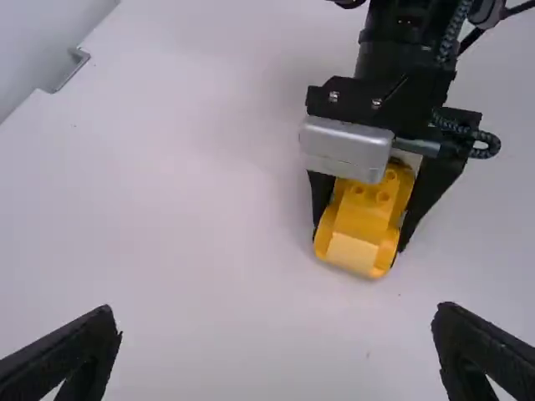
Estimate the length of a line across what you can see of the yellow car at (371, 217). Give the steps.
Real size ~ 5.3 cm
Endpoints: (326, 206), (400, 224)
Size in pixels = sqrt((400 - 326)**2 + (224 - 206)**2) = 76 px
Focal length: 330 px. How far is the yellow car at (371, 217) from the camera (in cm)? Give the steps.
Depth = focal length * real size / size in pixels = 330 * 5.3 / 76 = 23.0 cm
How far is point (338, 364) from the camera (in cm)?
22.6
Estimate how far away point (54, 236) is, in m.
0.295
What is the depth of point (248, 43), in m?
0.357
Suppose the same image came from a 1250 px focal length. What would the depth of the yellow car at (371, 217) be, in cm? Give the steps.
Depth = focal length * real size / size in pixels = 1250 * 5.3 / 76 = 87.2 cm
